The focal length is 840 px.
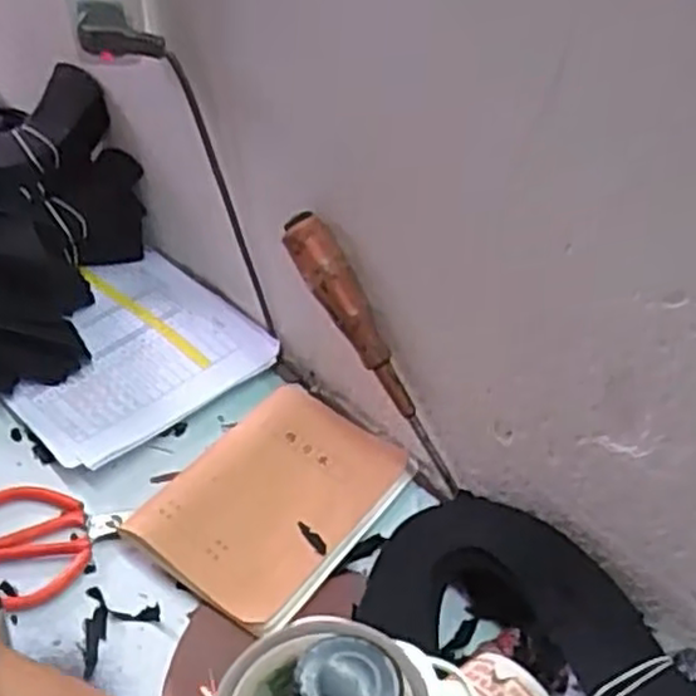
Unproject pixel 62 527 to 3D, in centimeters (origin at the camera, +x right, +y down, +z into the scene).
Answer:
(-22.0, 13.8, 61.7)

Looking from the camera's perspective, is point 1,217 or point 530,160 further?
point 1,217

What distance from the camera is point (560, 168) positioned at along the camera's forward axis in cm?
47.3

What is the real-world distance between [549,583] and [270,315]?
0.342 metres

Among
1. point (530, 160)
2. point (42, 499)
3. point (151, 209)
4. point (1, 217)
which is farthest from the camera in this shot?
point (151, 209)

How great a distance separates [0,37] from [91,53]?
49.2 centimetres

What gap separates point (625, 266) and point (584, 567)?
0.632 ft

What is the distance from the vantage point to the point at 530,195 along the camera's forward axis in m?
0.492

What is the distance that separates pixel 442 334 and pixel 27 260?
349 mm

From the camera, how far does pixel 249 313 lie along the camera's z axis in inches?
31.75

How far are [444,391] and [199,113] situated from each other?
11.11 inches

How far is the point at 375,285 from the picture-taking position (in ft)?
2.137

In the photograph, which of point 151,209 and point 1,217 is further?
point 151,209

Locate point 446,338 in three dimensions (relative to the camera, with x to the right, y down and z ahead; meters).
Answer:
(0.069, -0.002, 0.630)

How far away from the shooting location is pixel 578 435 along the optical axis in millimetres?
534

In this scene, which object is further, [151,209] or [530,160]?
[151,209]

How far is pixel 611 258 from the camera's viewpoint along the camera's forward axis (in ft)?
1.534

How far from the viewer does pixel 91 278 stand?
808 millimetres

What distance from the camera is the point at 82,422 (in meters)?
0.687

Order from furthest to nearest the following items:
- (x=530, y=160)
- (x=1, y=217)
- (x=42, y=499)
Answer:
1. (x=1, y=217)
2. (x=42, y=499)
3. (x=530, y=160)

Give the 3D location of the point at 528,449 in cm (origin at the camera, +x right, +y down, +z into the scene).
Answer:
(12.0, 7.2, 57.9)

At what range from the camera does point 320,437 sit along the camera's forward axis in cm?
69.4

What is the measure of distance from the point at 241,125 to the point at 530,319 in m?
0.265
